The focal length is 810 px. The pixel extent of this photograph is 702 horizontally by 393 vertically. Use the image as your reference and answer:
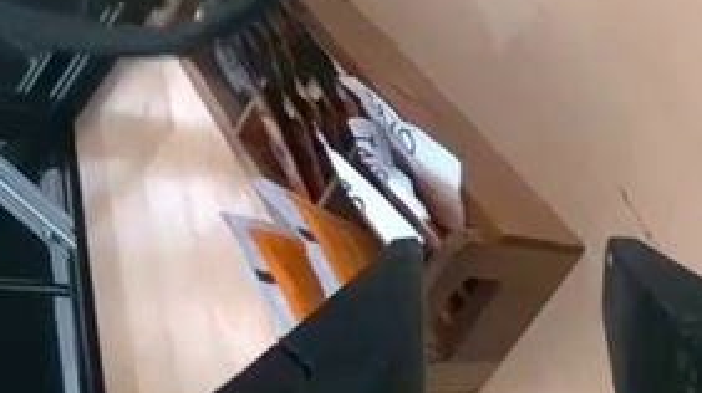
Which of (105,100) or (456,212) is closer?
(456,212)

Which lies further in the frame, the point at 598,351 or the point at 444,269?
the point at 598,351

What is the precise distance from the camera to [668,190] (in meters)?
0.266

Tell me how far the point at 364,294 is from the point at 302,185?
220mm

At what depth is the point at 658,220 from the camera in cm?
26.7

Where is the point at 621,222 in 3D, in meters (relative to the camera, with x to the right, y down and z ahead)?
(0.095, 0.009, 0.278)

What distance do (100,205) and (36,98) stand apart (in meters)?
0.119

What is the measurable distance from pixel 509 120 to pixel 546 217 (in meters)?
0.050

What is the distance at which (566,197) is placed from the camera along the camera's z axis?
0.298 metres

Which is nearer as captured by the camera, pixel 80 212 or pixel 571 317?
pixel 571 317

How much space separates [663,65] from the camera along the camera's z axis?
273 millimetres

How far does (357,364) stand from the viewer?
71 millimetres

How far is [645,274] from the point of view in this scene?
0.090 metres

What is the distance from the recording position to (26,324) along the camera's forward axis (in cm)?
257.1

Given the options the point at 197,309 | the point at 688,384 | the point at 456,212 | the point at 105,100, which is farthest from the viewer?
the point at 105,100

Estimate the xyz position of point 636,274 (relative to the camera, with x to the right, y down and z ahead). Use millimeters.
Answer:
(32, 9, 90)

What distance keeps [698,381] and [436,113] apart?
0.253m

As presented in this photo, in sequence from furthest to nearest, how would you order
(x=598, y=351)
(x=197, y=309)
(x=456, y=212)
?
(x=197, y=309) → (x=598, y=351) → (x=456, y=212)

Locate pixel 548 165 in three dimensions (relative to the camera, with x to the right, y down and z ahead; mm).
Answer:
(76, -12, 306)

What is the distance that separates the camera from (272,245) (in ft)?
0.976

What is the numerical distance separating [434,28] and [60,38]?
182 mm

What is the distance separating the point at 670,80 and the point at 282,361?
23.6cm

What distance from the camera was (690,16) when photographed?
26.7cm
